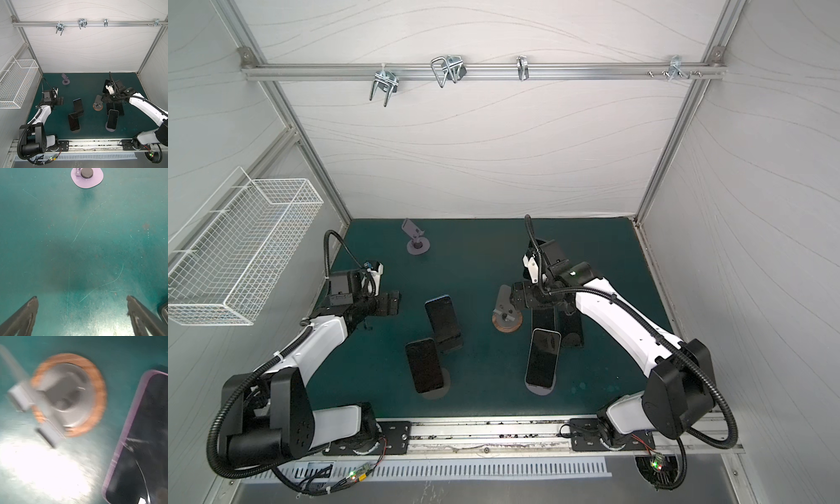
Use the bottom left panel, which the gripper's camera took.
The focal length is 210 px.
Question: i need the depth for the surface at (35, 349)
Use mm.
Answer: 259 mm

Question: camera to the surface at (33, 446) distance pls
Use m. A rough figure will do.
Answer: 0.28 m

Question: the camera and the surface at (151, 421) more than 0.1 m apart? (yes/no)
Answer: Yes

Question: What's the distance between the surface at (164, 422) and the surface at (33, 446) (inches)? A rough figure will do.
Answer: 6 in

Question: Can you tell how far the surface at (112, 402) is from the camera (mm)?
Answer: 248 mm

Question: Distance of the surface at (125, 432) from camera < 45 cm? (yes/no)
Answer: Yes

